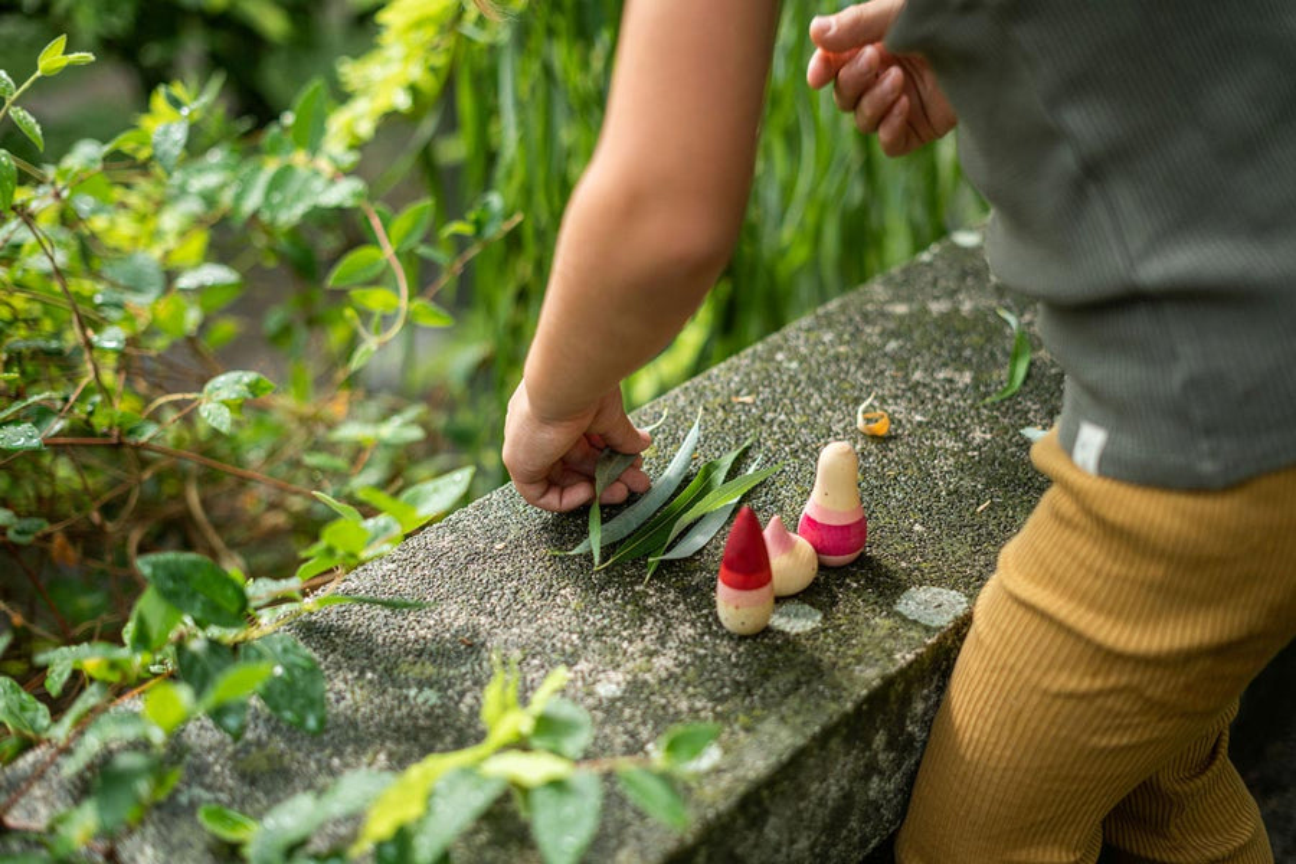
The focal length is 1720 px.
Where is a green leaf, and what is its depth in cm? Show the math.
Pixel: (651, 494)
Edges: (582, 553), (700, 414)
Span in the image = √((700 − 582)² + (553 − 414)²) = 182 px
Real span ≈ 9.7 cm
Depth = focal length × real span ÷ span in the image = 1720 × 9.7 ÷ 182 = 91.7 cm
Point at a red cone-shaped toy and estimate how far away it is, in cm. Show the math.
Pixel: (745, 578)
Edges: (743, 635), (746, 507)
Span in the image = √((746 − 743)² + (635 − 507)²) = 128 px
Real span ≈ 6.1 cm
Depth = focal length × real span ÷ span in the image = 1720 × 6.1 ÷ 128 = 82.0 cm
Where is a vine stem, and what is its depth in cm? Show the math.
Pixel: (185, 458)
Edges: (46, 438), (311, 493)
Span in the image = √((311 − 46)² + (493 − 438)²) = 271 px
Real span ≈ 16.8 cm
Depth = focal length × real span ÷ span in the image = 1720 × 16.8 ÷ 271 = 106.6 cm
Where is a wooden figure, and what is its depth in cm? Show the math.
Pixel: (835, 507)
Edges: (834, 566), (837, 441)
Span in the image = √((837 − 834)² + (566 − 441)²) = 125 px
Real span ≈ 6.3 cm
Depth = focal length × real span ÷ span in the image = 1720 × 6.3 ÷ 125 = 86.7 cm
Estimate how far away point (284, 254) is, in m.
1.37
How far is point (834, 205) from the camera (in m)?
1.42
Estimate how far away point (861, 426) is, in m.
0.99
